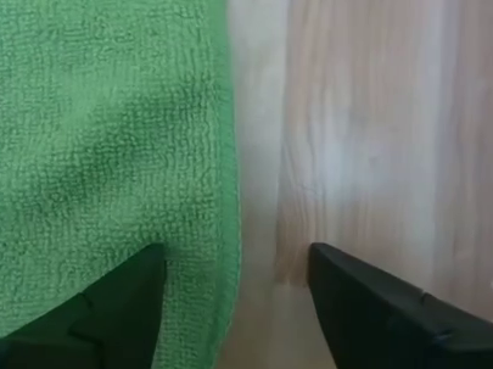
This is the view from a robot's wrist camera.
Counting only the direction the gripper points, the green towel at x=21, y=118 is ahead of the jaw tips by 1.2 cm.
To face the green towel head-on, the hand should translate 6.0 cm left and 3.6 cm up.
